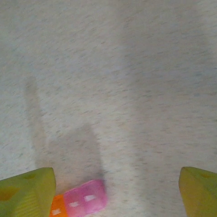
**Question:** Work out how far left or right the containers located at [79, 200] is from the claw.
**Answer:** Left 5.0 centimeters.

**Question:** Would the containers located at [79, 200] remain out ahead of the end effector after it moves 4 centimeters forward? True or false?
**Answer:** True.

